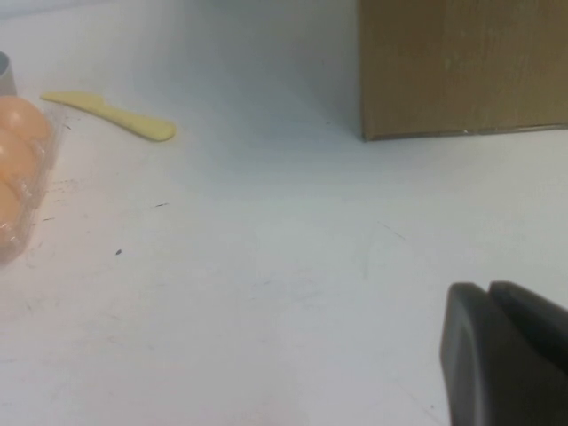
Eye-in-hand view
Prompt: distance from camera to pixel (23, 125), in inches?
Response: Approximately 15.8 inches

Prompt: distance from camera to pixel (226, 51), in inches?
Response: Approximately 20.5 inches

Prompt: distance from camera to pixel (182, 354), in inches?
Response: Approximately 10.8 inches

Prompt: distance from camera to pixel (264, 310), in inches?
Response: Approximately 11.2 inches

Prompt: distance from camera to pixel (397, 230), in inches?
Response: Approximately 12.4 inches

